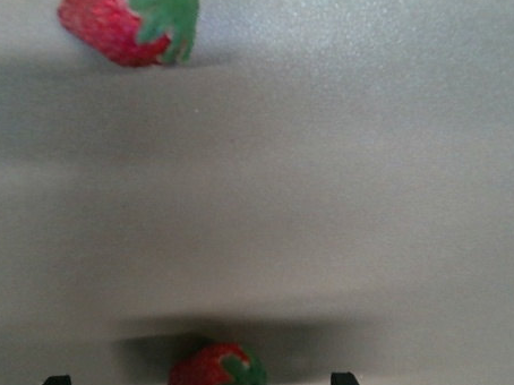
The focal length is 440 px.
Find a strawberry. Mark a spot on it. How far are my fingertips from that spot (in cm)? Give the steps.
Where the fingertips would meet: at (202, 382), depth ~ 16.4 cm
Strawberry: at (129, 2), depth ~ 10.3 cm
Forward = object depth - fingertip depth = 10.3 - 16.4 = -6.1 cm
Right of the fingertips ~ -1.3 cm
Down from the fingertips ~ -11.2 cm
Distance = sqrt(forward**2 + right**2 + down**2) = sqrt((-6.1)**2 + (-1.3)**2 + (-11.2)**2) = 12.8 cm
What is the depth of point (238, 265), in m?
0.151
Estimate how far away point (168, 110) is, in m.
0.132
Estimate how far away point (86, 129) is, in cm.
13.4
